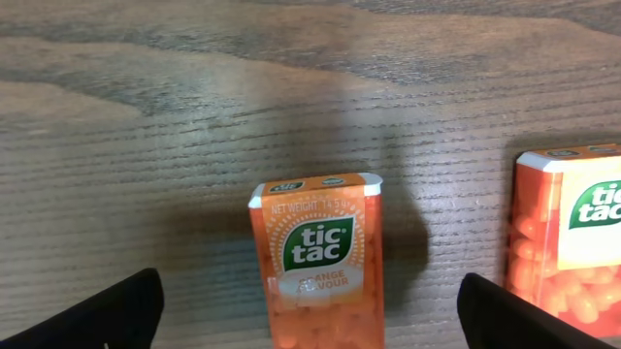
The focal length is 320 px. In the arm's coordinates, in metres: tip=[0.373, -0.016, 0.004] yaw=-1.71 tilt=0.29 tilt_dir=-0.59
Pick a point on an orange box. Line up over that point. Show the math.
Orange box: at (320, 241)
Going straight down, the gripper lands at: (304, 291)
Error right in the picture ~ 0.006 m
Error up in the picture ~ 0.016 m
Picture right, in the arm's axes = (cos(yaw), sin(yaw)) = (cos(-1.71), sin(-1.71)) = (-0.139, -0.990)
Picture up, in the arm's axes = (-sin(yaw), cos(yaw)) = (0.990, -0.139)
Move = error right * picture right + error up * picture up = 0.006 * (-0.139, -0.990) + 0.016 * (0.990, -0.139) = (0.015, -0.008) m
Target = tip + move = (0.373, -0.016) + (0.015, -0.008) = (0.388, -0.024) m
Length of the move = sqrt(0.015**2 + (-0.008)**2) = 0.017 m
Lined up before the move (within 0.02 m)? 0.017 < 0.02, so yes
